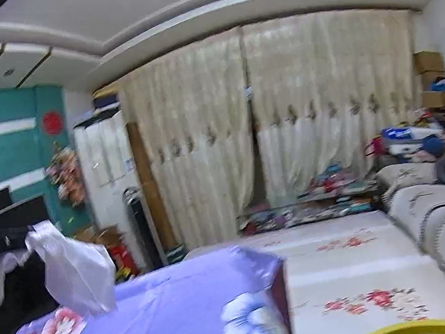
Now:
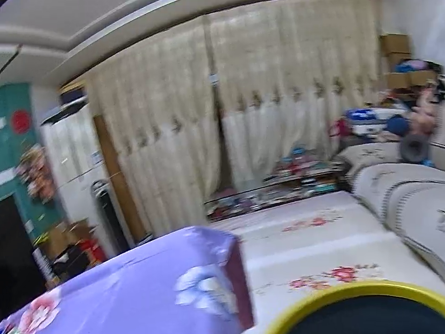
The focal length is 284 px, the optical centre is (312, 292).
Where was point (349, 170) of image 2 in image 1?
[384, 190]
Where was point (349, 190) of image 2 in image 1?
[385, 210]
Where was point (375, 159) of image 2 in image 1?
[411, 180]
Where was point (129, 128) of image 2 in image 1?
[162, 137]
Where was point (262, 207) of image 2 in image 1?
[296, 224]
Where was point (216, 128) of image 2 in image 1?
[251, 141]
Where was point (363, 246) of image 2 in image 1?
[399, 269]
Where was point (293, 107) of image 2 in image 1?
[328, 123]
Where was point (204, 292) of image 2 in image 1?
[255, 326]
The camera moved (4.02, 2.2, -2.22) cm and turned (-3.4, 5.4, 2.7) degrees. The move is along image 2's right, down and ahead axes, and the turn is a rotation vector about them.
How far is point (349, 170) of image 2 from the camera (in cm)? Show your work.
Same point in image 1: (384, 190)
Lens distortion: too large to triangulate
Depth by eye ≈ 206.6 cm
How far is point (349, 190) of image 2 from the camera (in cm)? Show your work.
Same point in image 1: (385, 210)
Lens distortion: too large to triangulate
Depth by eye ≈ 231.1 cm
